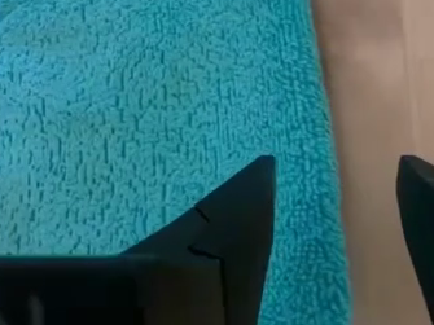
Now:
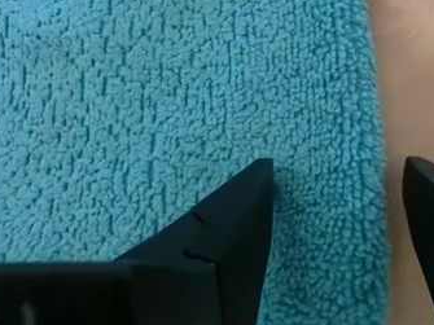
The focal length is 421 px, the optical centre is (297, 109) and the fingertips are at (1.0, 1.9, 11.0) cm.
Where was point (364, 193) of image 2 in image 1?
[324, 221]
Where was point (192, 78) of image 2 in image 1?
[191, 136]
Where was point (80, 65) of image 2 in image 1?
[103, 133]
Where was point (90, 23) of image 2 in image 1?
[108, 99]
